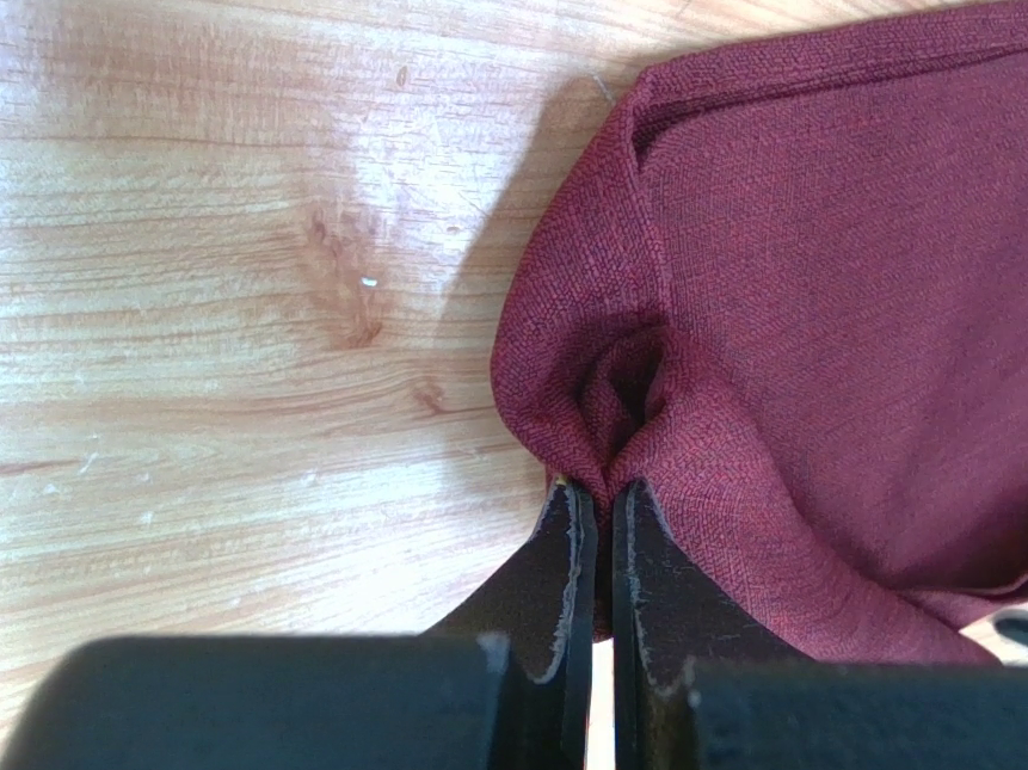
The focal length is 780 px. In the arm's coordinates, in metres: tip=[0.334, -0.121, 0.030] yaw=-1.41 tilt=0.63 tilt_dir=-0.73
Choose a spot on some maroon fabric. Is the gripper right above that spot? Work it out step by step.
Maroon fabric: pixel (808, 305)
Where the gripper would land: (554, 437)
Error right in the picture ~ 0.065 m
Error up in the picture ~ 0.020 m
Picture right, in the arm's axes = (cos(yaw), sin(yaw)) = (cos(-1.41), sin(-1.41)) = (0.160, -0.987)
Picture up, in the arm's axes = (-sin(yaw), cos(yaw)) = (0.987, 0.160)
Move = error right * picture right + error up * picture up = 0.065 * (0.160, -0.987) + 0.020 * (0.987, 0.160) = (0.030, -0.061) m
New position = tip + move = (0.334, -0.121) + (0.030, -0.061) = (0.364, -0.182) m
Distance to move = sqrt(0.030**2 + (-0.061)**2) = 0.068 m
Lined up (within 0.02 m)? 0.068 >= 0.02, so no
